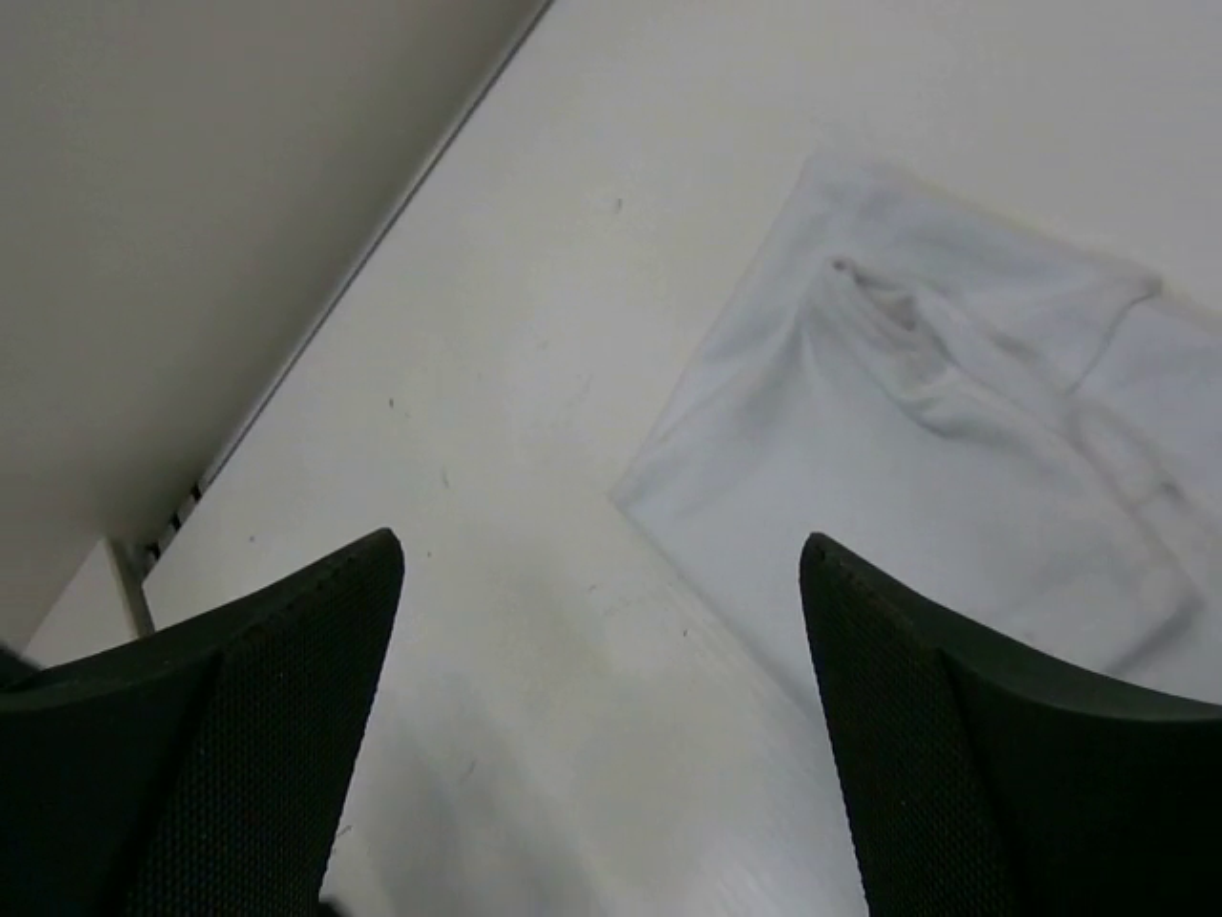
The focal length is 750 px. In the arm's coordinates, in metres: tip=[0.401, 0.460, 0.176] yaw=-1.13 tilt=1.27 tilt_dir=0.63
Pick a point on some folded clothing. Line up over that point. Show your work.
Folded clothing: at (934, 459)
Where the gripper would land: (833, 629)
Gap right in the picture ≈ 0.043 m
Gap up in the picture ≈ 0.056 m
Picture right, in the arm's axes = (cos(yaw), sin(yaw)) = (cos(-1.13), sin(-1.13)) = (0.427, -0.904)
Picture up, in the arm's axes = (-sin(yaw), cos(yaw)) = (0.904, 0.427)
Move = gap right × picture right + gap up × picture up = 0.043 × (0.427, -0.904) + 0.056 × (0.904, 0.427) = (0.069, -0.015) m
New position = tip + move = (0.401, 0.460) + (0.069, -0.015) = (0.470, 0.445) m
Length of the move = √(0.069² + (-0.015)²) = 0.071 m
Lined up already (within 0.02 m)? 0.071 ≥ 0.02, so no
